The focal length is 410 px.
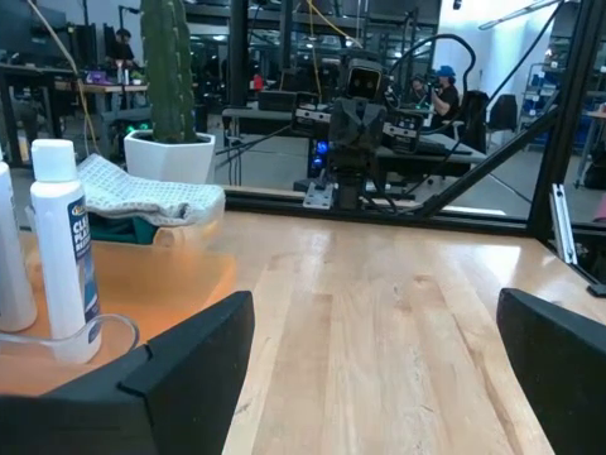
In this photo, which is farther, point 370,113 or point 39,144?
point 370,113

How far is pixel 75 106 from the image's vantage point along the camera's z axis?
149.68 inches

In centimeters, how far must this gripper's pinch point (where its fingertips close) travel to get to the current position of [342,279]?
43.5

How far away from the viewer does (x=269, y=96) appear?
3.870 ft

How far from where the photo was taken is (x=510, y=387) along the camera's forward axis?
354mm

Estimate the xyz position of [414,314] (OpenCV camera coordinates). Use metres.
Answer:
(0.130, 0.100, 0.464)

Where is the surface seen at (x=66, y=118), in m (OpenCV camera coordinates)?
(-2.095, -0.971, 3.796)

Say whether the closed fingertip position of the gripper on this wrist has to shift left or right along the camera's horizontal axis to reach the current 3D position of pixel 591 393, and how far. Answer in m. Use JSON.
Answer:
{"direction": "right", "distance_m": 0.033}

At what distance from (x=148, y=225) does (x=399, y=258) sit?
355 mm

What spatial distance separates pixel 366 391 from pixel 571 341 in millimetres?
296

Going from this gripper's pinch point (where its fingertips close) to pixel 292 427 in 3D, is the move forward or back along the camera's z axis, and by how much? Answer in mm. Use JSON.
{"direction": "forward", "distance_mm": 196}

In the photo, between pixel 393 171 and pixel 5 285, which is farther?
pixel 393 171

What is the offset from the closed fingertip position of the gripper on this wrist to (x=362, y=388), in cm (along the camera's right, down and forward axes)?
(3.3, 11.8, 23.8)

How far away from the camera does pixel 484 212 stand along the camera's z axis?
0.817 metres

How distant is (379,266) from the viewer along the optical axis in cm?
58.5

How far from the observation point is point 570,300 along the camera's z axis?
1.699 ft

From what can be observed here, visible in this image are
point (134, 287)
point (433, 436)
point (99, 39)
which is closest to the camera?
point (433, 436)

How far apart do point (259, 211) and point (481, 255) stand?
404 millimetres

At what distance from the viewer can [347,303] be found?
0.479m

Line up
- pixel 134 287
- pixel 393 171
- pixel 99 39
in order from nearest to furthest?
pixel 134 287 < pixel 393 171 < pixel 99 39

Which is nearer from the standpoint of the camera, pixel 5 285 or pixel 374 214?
pixel 5 285

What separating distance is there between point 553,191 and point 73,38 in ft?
14.038

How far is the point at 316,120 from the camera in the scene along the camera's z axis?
0.580m

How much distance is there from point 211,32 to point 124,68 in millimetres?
1224

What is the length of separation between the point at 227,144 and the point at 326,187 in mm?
539

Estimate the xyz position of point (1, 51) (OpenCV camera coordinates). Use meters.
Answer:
(-2.448, -1.437, 3.529)

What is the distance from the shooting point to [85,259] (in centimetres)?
34.7
